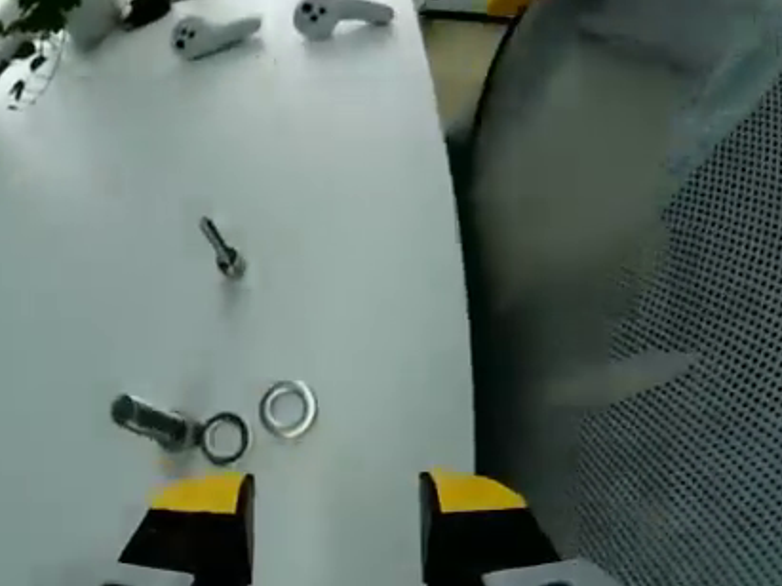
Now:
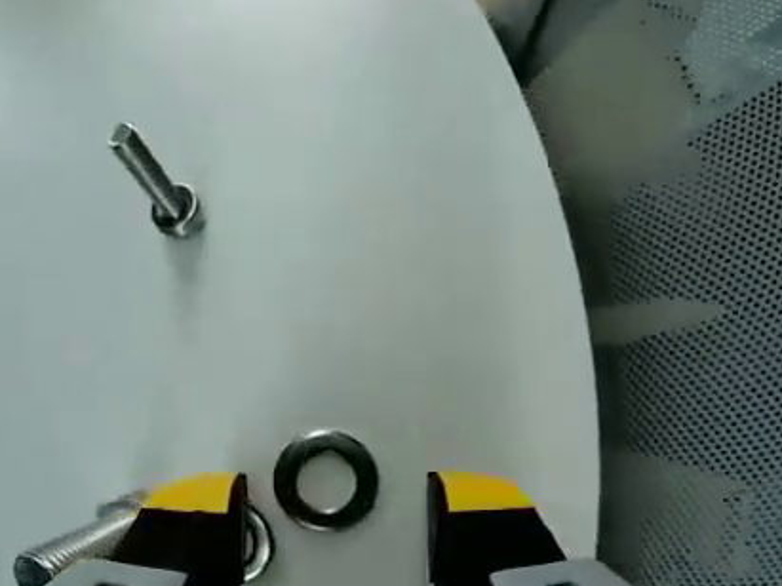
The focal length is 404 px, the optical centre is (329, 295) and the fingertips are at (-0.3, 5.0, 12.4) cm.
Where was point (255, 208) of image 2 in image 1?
[290, 268]
